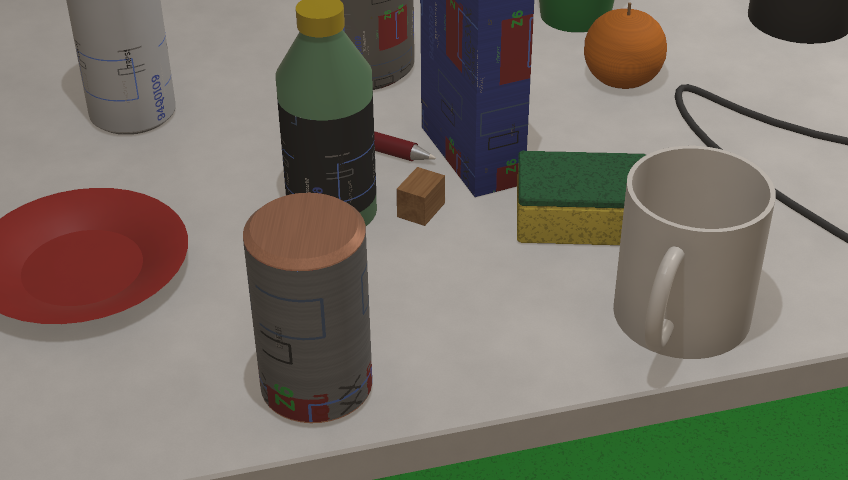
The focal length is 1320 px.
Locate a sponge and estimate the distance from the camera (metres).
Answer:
[572,196], 0.869 metres

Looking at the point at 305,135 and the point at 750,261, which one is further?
the point at 305,135

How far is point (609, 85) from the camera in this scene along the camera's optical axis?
1033 mm

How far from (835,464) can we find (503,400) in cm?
103.0

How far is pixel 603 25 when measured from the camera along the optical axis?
3.330ft

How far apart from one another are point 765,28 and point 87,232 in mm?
582

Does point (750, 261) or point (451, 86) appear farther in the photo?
point (451, 86)

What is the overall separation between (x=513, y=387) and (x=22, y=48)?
55.7cm

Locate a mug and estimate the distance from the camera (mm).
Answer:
(690, 256), 754 mm

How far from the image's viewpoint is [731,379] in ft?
2.595

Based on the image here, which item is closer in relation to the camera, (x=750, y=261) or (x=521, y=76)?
(x=750, y=261)

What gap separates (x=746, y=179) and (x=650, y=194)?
59mm

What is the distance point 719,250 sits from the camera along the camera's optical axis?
0.750 metres

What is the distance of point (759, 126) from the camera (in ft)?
3.284

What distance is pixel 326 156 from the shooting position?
33.75 inches

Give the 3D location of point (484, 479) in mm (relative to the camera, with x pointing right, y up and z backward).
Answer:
(76, -299, -1655)

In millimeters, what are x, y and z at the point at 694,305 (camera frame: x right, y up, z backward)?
(158, -38, -775)

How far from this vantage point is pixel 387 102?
3.383 ft

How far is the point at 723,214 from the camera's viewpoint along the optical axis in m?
0.827
